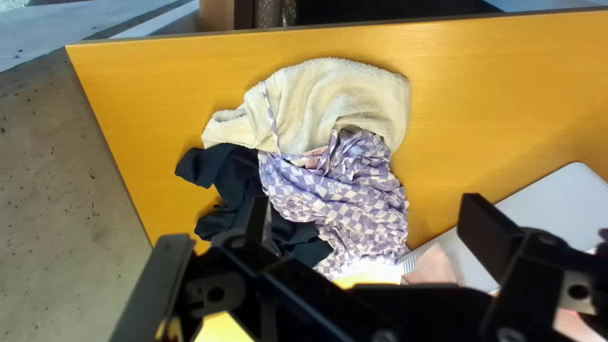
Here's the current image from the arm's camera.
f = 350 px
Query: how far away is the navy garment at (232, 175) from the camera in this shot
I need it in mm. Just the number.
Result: 606
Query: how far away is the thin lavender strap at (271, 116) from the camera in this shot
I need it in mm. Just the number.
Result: 536
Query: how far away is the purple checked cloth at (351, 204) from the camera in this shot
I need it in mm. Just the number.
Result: 552
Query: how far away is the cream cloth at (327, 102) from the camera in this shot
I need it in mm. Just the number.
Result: 519
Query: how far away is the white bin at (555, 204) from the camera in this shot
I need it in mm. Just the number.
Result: 523
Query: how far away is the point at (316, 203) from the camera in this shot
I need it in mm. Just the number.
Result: 533
